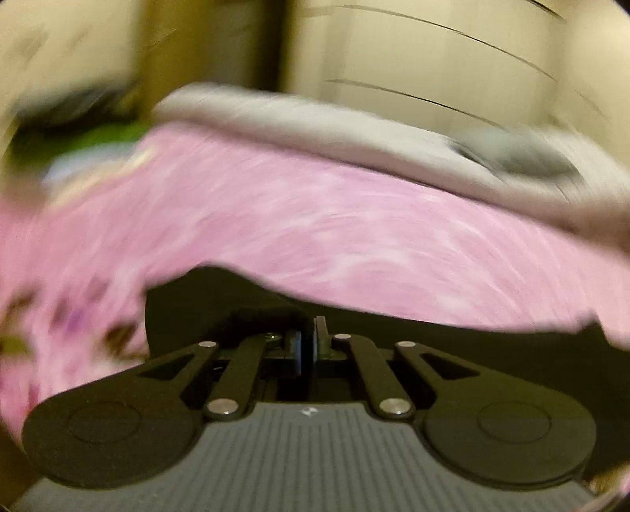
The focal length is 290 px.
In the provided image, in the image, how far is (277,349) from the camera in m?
0.100

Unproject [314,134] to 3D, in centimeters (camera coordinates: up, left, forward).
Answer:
(33.7, -1.2, 79.7)

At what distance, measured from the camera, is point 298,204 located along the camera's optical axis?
1.787 feet

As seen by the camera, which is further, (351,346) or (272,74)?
(272,74)

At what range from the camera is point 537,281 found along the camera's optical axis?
17.59 inches

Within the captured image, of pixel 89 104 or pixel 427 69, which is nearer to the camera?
pixel 89 104

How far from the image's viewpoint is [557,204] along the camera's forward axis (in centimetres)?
67.0

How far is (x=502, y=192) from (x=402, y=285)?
1.964 feet

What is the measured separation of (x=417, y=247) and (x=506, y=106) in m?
2.244

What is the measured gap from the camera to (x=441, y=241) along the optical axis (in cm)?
51.5

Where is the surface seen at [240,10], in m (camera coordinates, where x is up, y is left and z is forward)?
(2.301, 0.660, 2.039)

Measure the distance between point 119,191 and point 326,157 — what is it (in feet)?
1.828

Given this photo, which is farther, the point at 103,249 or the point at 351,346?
the point at 103,249

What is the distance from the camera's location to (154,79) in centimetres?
155.7

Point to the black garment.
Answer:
(220, 299)

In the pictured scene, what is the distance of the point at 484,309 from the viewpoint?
1.167ft

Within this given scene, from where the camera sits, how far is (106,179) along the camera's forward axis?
0.491 meters

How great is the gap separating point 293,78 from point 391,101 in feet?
2.571
